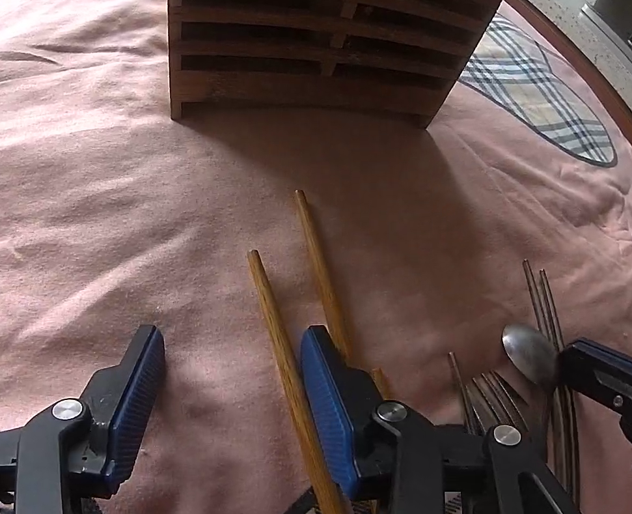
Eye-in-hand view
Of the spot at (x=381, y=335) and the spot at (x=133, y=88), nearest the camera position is the spot at (x=381, y=335).
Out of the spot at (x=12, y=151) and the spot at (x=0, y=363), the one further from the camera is the spot at (x=12, y=151).
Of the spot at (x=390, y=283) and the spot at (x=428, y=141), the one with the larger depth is the spot at (x=428, y=141).
